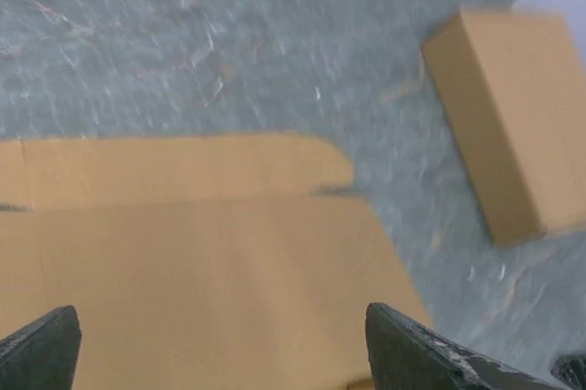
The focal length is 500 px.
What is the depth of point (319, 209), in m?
0.485
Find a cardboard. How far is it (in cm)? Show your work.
Pixel: (535, 140)
Edges: (485, 11), (568, 229)
Apparent span = sqrt((568 - 485)^2 + (229 - 11)^2) = 233 px
Actual span: about 25.9 cm
Distance from the camera = focal length * actual span / apparent span = 500 * 25.9 / 233 = 55.6 cm
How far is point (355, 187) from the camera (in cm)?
50.9
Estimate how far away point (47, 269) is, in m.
0.384
